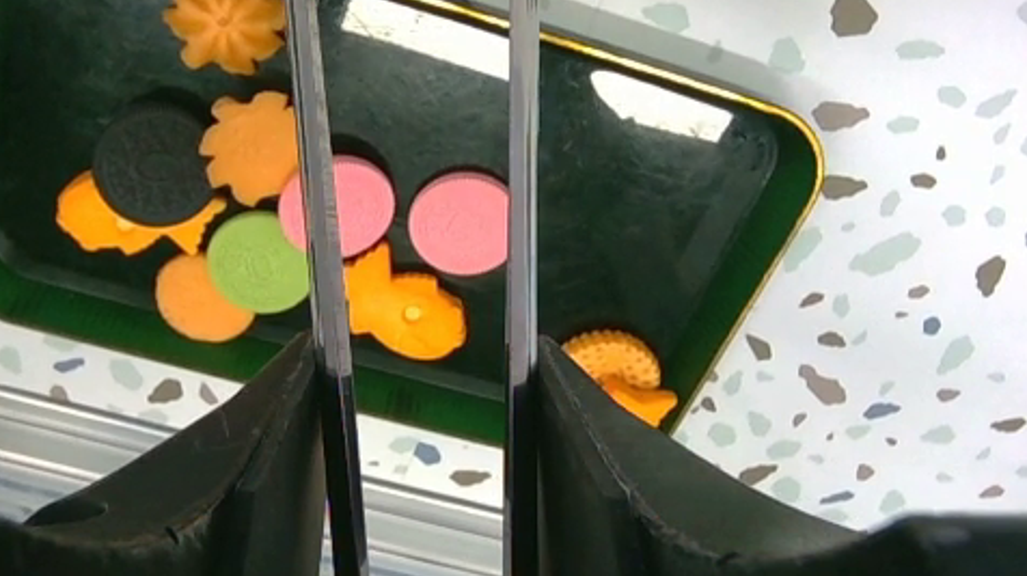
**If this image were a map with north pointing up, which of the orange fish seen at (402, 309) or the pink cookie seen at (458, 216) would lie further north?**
the pink cookie

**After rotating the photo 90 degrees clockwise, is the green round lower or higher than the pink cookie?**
higher

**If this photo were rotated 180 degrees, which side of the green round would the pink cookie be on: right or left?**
left

